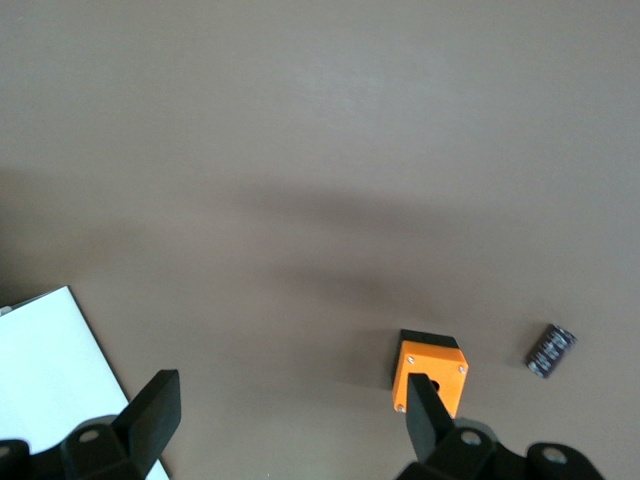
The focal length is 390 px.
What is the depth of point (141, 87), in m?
0.456
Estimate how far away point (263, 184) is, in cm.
47.0
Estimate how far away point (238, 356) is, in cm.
53.5
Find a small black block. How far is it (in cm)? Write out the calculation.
Location: (550, 350)
Edges: (533, 371), (564, 330)
Span in the image = √((564 − 533)² + (371 − 330)²) = 51 px
Actual span ≈ 6.3 cm
Distance = focal length × actual span ÷ span in the image = 390 × 6.3 ÷ 51 = 48.2 cm
